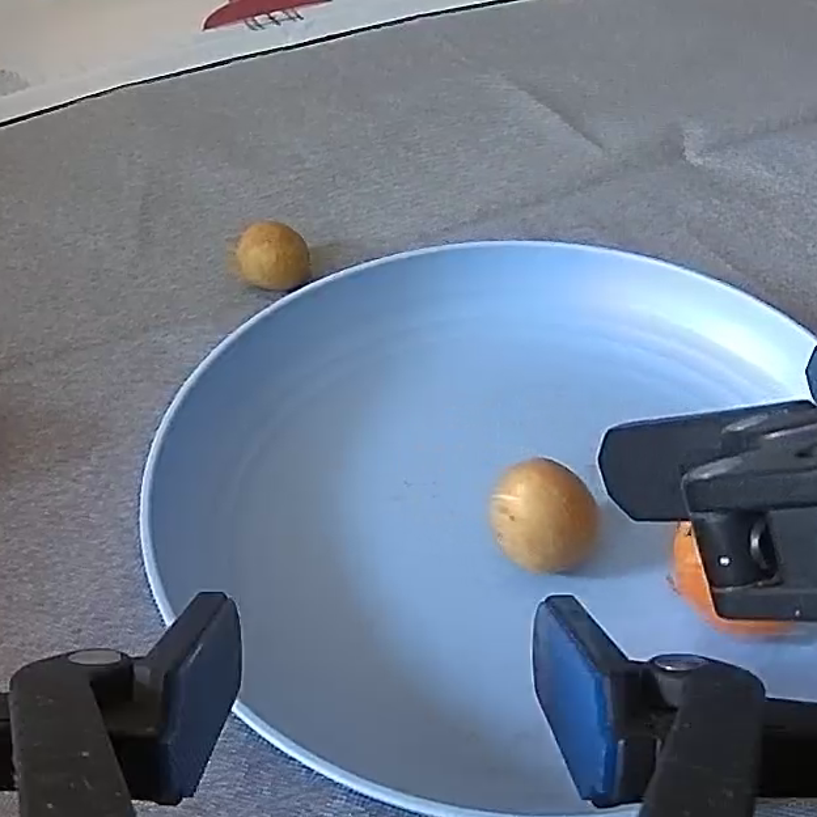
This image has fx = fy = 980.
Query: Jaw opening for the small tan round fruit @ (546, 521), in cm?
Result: Roughly 2.7 centimetres.
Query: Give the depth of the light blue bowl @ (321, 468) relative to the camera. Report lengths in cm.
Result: Roughly 27.0 centimetres.
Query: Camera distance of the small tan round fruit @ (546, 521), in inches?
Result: Roughly 9.2 inches.
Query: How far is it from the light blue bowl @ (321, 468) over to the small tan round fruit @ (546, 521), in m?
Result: Roughly 0.068 metres.
